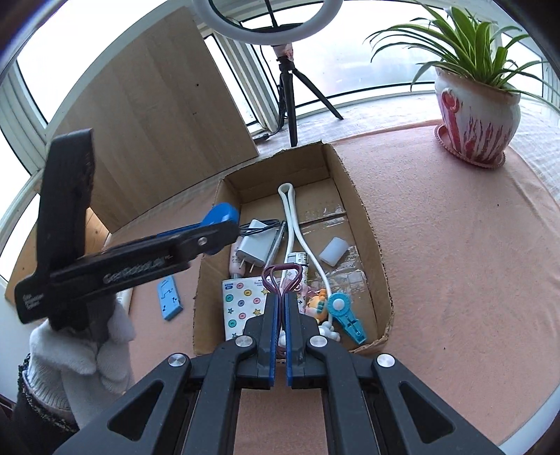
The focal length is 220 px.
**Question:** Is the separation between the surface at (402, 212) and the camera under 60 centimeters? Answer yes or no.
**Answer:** yes

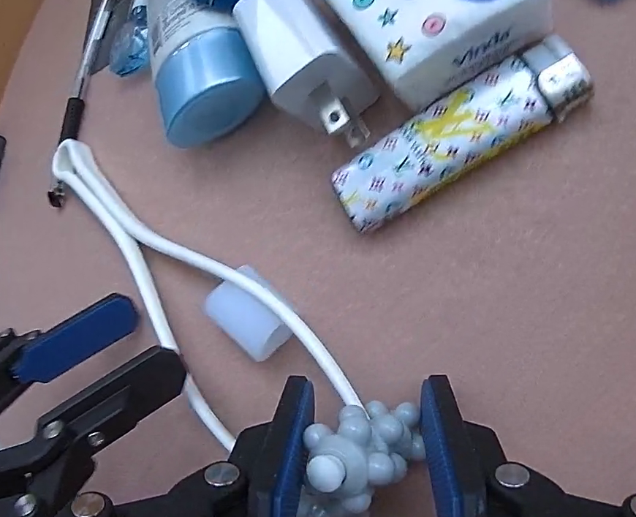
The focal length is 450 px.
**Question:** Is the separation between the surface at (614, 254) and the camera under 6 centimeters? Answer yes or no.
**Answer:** no

